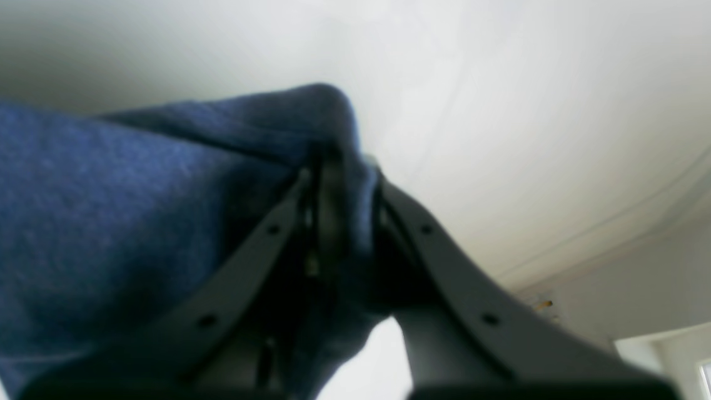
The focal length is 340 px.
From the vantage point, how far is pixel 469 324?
2.19 inches

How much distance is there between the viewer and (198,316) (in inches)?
2.26

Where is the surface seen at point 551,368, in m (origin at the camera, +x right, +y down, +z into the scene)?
(0.027, 0.023, 0.048)

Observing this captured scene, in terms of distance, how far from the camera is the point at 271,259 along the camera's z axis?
0.239 ft

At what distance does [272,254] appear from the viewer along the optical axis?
0.244 feet

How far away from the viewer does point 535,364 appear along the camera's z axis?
0.049m

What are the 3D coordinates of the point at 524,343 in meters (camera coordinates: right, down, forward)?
(0.026, 0.022, 0.053)

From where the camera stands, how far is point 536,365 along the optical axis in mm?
48

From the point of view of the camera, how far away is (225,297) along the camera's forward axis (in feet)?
0.204

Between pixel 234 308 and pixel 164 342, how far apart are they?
0.011m

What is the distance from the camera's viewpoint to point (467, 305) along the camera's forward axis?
60 mm

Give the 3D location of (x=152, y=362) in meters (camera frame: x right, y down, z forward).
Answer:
(-0.029, 0.023, 0.048)

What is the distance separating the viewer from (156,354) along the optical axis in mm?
49
